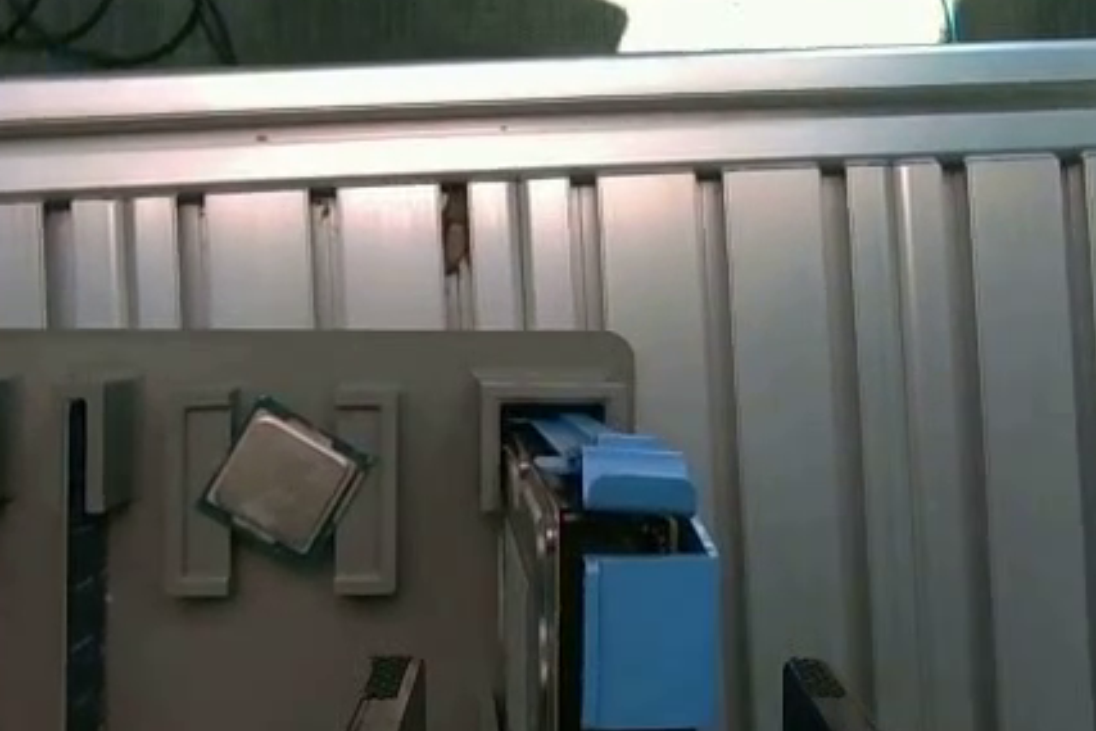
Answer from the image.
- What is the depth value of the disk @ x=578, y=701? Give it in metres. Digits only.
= 0.155
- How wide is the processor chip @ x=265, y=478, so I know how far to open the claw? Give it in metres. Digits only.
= 0.038
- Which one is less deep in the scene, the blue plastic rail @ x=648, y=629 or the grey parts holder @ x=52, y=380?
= blue plastic rail
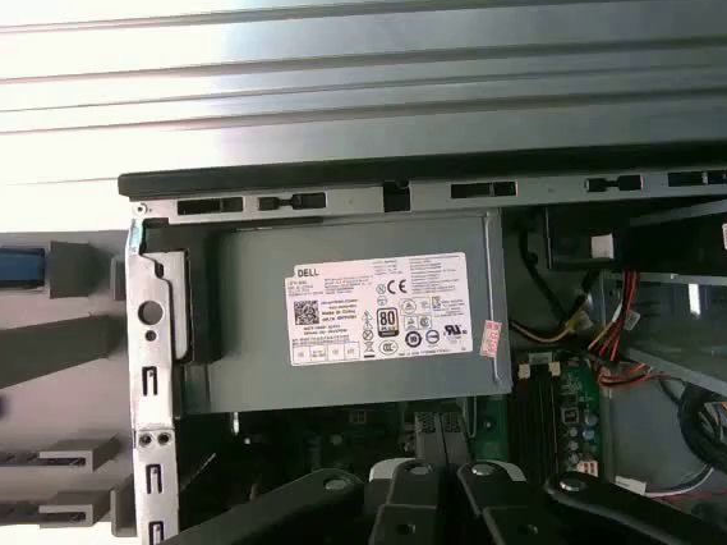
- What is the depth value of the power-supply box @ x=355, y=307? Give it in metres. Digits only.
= 0.215
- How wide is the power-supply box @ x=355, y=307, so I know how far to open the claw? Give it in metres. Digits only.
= 0.078
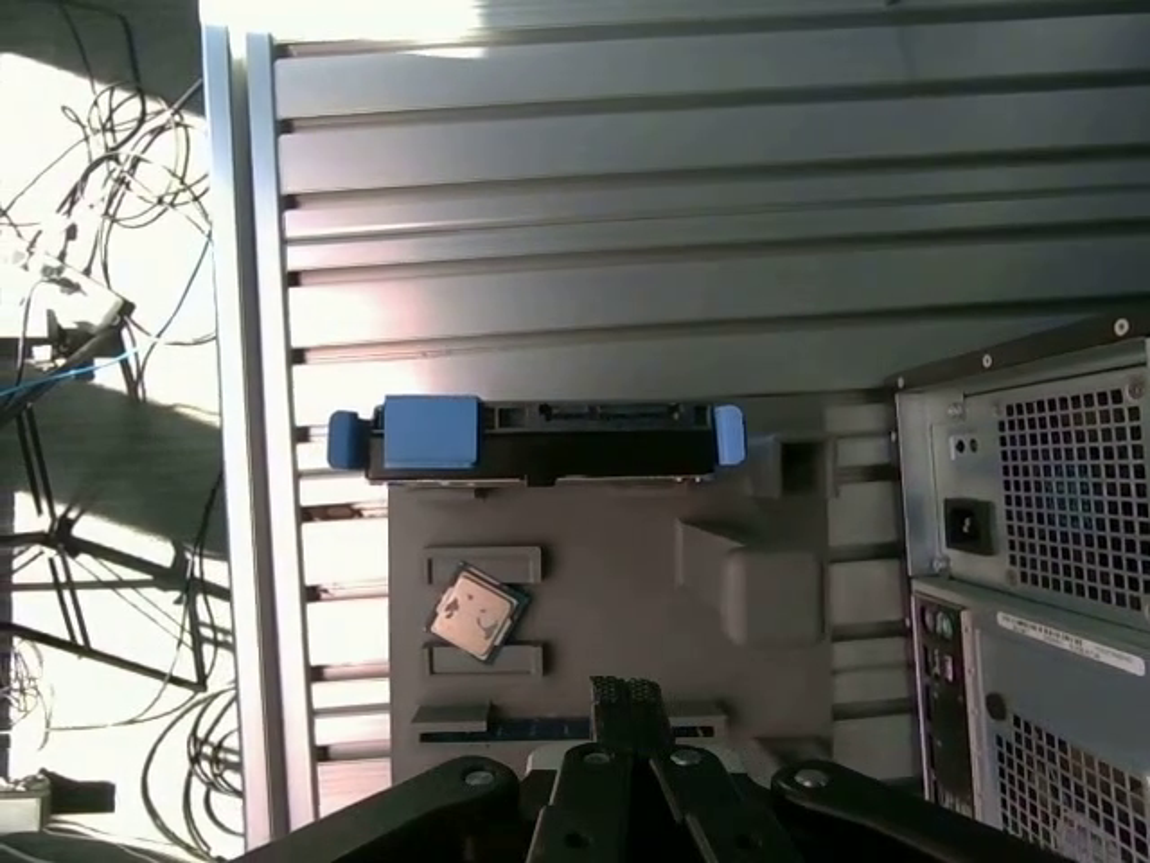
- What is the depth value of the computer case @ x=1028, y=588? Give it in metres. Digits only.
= 0.282
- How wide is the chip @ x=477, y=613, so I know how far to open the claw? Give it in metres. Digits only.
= 0.037
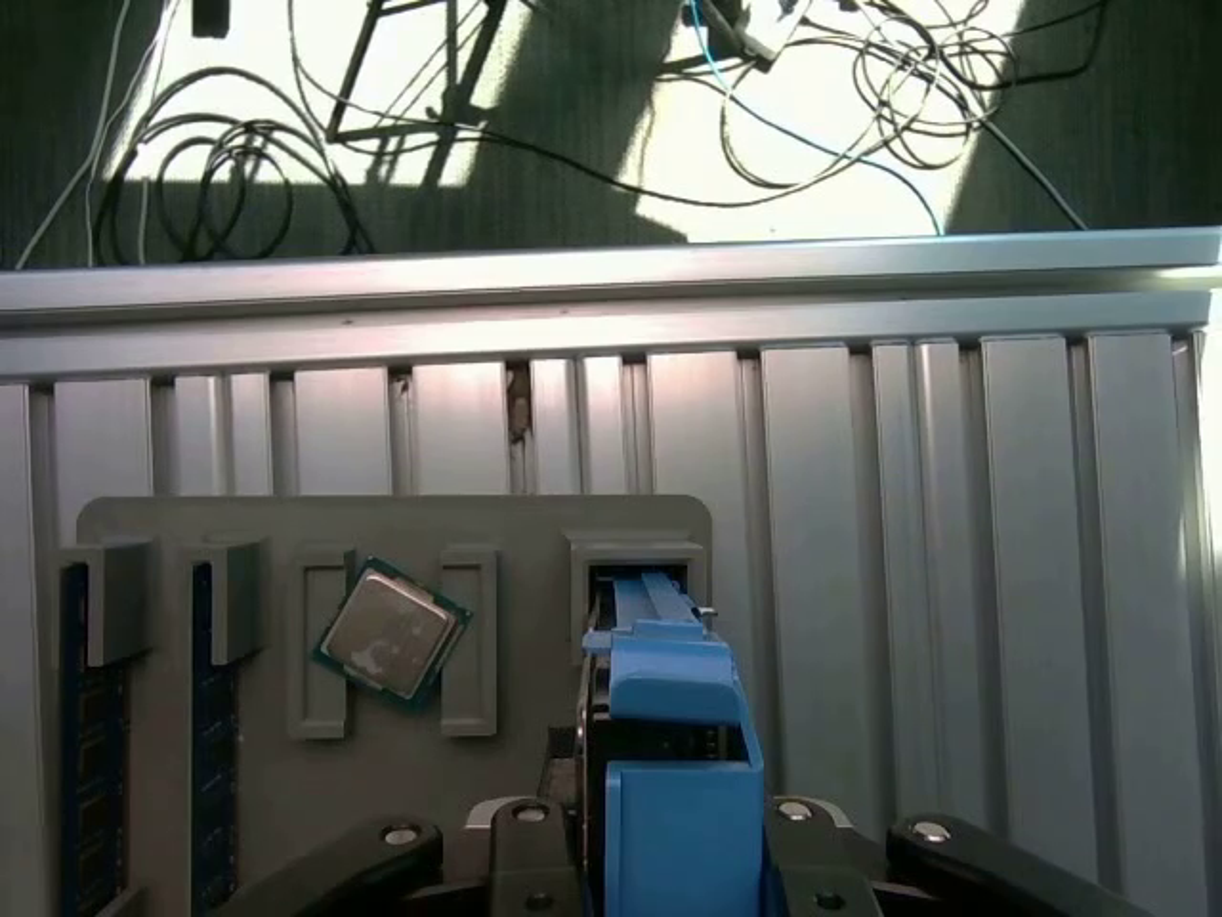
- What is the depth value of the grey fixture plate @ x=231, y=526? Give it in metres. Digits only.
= 0.242
